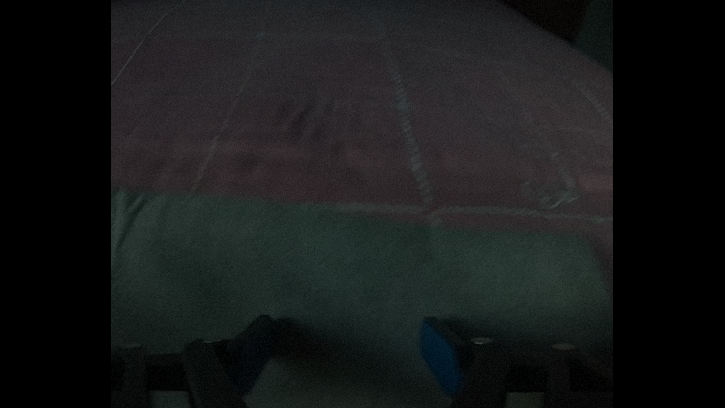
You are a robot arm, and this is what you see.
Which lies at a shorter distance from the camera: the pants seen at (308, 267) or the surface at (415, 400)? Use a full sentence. Between the surface at (415, 400) and the pants seen at (308, 267), the nearer to the camera turns out to be the surface at (415, 400).
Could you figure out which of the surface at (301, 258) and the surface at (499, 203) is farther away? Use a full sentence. Of the pair the surface at (301, 258) and the surface at (499, 203), the one farther out is the surface at (499, 203).
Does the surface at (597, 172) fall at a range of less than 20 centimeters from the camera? No
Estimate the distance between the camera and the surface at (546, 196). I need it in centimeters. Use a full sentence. From the look of it, the surface at (546, 196) is 26.2 centimeters from the camera.
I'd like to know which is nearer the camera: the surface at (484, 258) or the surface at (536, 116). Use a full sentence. The nearer to the camera, of the surface at (484, 258) and the surface at (536, 116), is the surface at (484, 258).
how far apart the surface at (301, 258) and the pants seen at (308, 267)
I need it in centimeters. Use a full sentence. The surface at (301, 258) and the pants seen at (308, 267) sit about 0.6 centimeters from each other.
